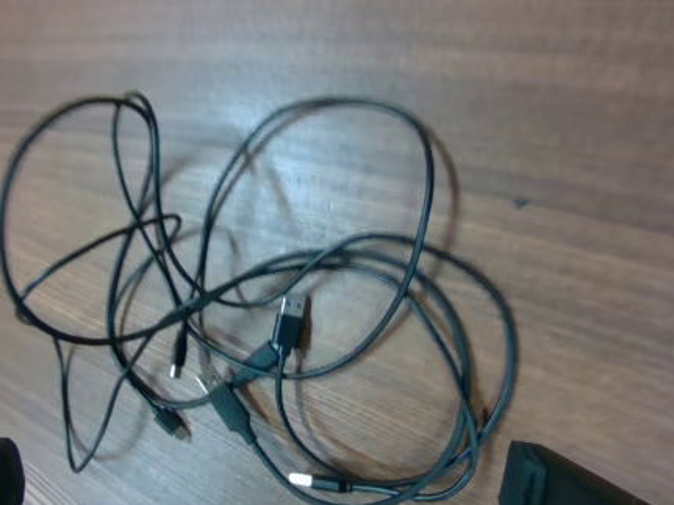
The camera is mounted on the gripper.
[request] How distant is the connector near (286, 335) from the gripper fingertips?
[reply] Approximately 17.9cm.
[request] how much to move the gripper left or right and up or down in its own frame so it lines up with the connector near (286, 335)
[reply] Right by 0.8cm, down by 6.9cm.
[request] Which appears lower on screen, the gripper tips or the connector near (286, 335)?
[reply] The gripper tips.
